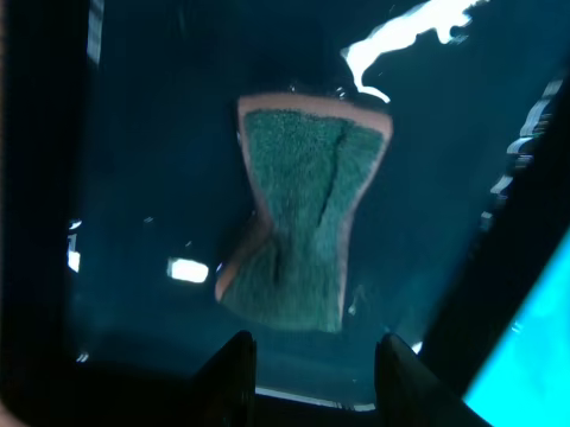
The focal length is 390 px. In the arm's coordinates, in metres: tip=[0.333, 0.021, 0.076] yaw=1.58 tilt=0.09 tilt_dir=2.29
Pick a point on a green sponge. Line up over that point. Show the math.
Green sponge: at (297, 214)
Where the gripper would land: (305, 246)
Gap right in the picture ≈ -0.003 m
Gap up in the picture ≈ 0.013 m
Picture right, in the arm's axes = (cos(yaw), sin(yaw)) = (cos(1.58), sin(1.58)) = (-0.009, 1.000)
Picture up, in the arm's axes = (-sin(yaw), cos(yaw)) = (-1.000, -0.009)
Move = gap right × picture right + gap up × picture up = -0.003 × (-0.009, 1.000) + 0.013 × (-1.000, -0.009) = (-0.013, -0.003) m
Target = tip + move = (0.333, 0.021) + (-0.013, -0.003) = (0.320, 0.018) m
Length of the move = √((-0.013)² + (-0.003)²) = 0.013 m
Lined up to begin with (within 0.02 m)? 0.013 < 0.02, so yes
